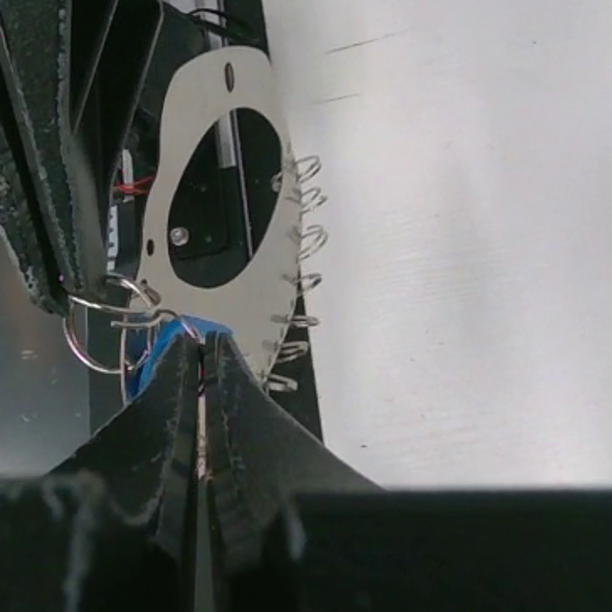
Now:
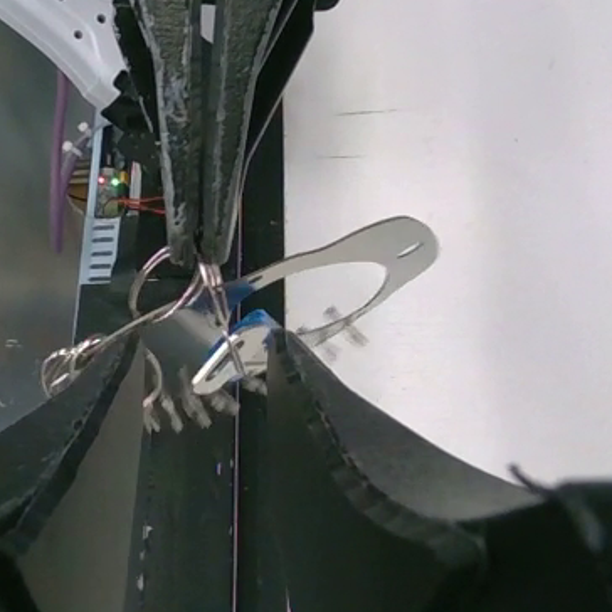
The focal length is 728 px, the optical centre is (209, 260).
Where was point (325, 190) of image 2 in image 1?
[322, 139]
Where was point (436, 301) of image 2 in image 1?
[464, 240]
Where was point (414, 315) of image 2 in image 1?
[442, 259]
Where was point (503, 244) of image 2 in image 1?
[533, 163]
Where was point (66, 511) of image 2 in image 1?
on the gripper
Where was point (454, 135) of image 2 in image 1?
[462, 50]
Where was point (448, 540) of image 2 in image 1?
on the gripper
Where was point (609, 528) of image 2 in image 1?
on the gripper
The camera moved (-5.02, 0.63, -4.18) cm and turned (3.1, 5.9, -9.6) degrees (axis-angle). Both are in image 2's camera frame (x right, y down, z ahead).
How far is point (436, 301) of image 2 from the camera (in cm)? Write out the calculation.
Same point in image 1: (464, 240)
Lens distortion: small
Corrected for the turn = (464, 240) rotated by (-3.1, -5.9, 9.6) degrees = (380, 315)
Disparity in x = 380 - 436 = -56 px
Pixels from centre = 380 - 209 = 171 px
Depth = (focal length × move right - pixels from centre × move ahead) / disparity = (728 × (-5.02) - 171 × (-4.18)) / (-56) = (-3654.56 - (-714.78)) / (-56) = -2939.78 / (-56) = 52.5 cm
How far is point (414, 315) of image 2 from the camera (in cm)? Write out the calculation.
Same point in image 1: (442, 259)
Lens distortion: small
Corrected for the turn = (442, 259) rotated by (-3.1, -5.9, 9.6) degrees = (356, 330)
Disparity in x = 356 - 414 = -58 px
Pixels from centre = 356 - 209 = 147 px
Depth = (focal length × move right - pixels from centre × move ahead) / disparity = (728 × (-5.02) - 147 × (-4.18)) / (-58) = (-3654.56 - (-614.46)) / (-58) = -3040.1 / (-58) = 52.4 cm
